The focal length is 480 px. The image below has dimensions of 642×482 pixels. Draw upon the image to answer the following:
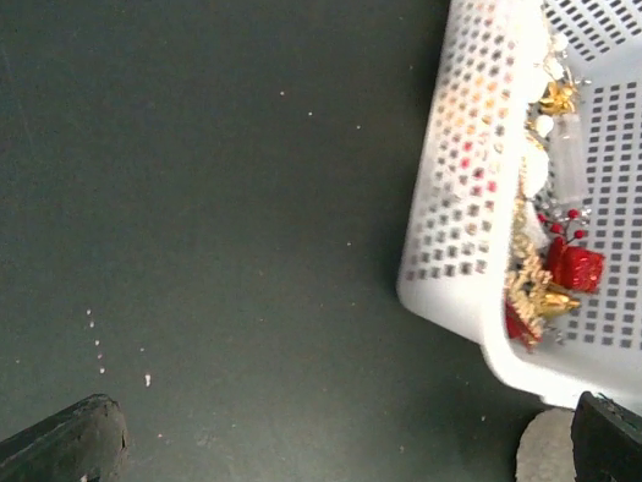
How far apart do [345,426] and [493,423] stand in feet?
0.484

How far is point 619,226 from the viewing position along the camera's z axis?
1.310ft

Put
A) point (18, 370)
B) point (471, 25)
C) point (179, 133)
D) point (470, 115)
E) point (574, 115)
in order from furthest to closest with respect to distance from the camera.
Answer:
point (574, 115)
point (471, 25)
point (470, 115)
point (179, 133)
point (18, 370)

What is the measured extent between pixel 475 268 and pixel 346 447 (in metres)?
0.135

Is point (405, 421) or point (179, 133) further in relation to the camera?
point (405, 421)

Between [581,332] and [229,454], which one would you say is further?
[581,332]

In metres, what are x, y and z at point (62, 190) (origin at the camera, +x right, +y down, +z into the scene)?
(-0.111, -0.022, 0.213)

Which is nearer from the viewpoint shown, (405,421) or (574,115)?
(405,421)

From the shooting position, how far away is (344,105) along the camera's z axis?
0.301 meters

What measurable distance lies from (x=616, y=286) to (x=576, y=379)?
0.149 m

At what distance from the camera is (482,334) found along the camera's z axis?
0.236 metres

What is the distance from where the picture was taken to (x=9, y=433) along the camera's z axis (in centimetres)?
19.6

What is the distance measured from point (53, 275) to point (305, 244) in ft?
0.416

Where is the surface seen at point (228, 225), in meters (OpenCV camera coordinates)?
(-0.048, -0.008, 0.254)

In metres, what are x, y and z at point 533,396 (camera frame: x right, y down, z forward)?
(0.183, 0.134, 0.397)

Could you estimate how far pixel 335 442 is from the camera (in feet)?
0.926

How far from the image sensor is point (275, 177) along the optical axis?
0.890 feet

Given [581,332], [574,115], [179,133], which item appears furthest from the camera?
[574,115]

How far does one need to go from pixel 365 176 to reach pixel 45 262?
18.2cm

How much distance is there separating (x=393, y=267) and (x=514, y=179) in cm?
10.1

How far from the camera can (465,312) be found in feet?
0.819

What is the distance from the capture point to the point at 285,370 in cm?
26.7

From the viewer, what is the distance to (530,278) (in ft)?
1.226
